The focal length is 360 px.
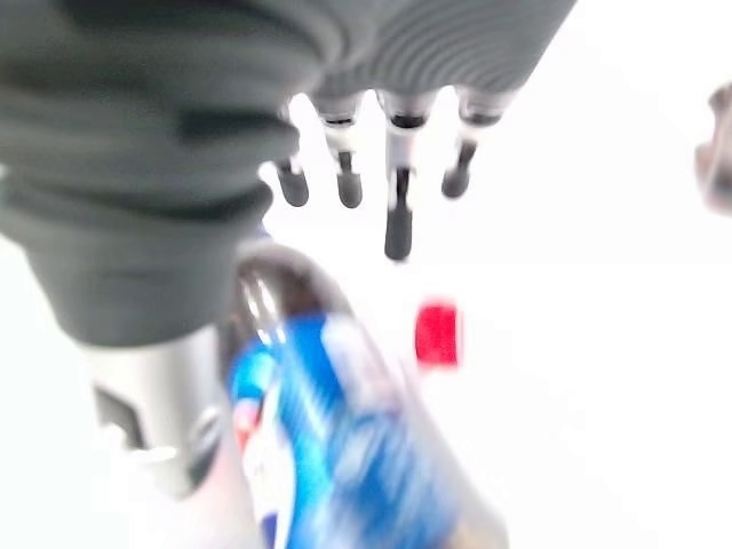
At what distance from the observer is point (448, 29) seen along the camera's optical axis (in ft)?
0.216

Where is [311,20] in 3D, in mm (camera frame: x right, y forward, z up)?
(-5, 48, 37)

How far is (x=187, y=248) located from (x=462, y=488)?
117 millimetres

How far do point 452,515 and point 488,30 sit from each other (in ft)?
0.384

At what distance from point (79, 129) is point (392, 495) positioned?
0.325ft

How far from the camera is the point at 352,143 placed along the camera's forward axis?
5.24 inches

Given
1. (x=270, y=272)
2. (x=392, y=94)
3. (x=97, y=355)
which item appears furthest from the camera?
(x=270, y=272)

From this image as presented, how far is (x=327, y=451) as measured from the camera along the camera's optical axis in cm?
9.9

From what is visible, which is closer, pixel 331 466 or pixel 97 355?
pixel 97 355

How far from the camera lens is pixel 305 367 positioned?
0.359 feet

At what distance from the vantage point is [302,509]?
0.098m

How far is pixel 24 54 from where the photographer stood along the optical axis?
0.112ft

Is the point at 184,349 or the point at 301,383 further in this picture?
the point at 301,383

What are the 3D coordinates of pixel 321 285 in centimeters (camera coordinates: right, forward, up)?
(-1.0, 12.8, 0.2)

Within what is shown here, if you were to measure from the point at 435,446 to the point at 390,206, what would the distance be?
8.9cm

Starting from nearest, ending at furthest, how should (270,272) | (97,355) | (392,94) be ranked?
(97,355), (392,94), (270,272)

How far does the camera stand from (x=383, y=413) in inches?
4.13

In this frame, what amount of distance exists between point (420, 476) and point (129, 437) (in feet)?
0.241

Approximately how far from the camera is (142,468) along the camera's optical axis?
80mm

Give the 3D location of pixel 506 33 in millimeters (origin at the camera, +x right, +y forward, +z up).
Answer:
(30, 70, 50)

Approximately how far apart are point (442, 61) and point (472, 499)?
0.434ft

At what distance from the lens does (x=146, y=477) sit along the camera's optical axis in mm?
83

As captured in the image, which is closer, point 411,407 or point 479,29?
point 479,29
